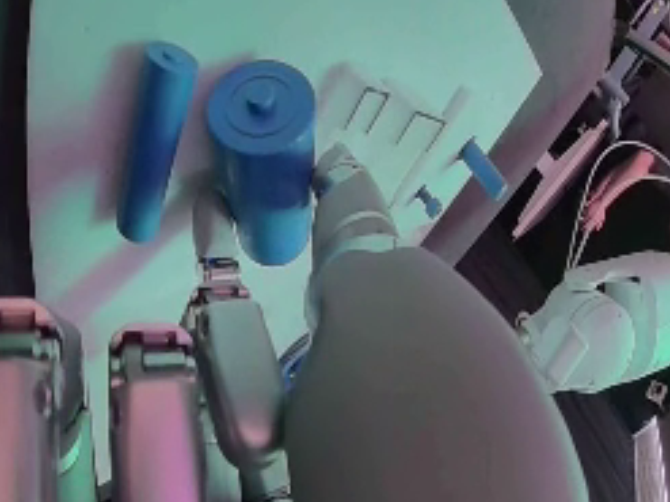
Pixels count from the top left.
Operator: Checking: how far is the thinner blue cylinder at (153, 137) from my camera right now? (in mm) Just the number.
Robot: 91
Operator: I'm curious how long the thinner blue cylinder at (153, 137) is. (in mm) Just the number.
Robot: 51
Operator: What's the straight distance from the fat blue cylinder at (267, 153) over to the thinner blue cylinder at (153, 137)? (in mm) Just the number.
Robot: 32
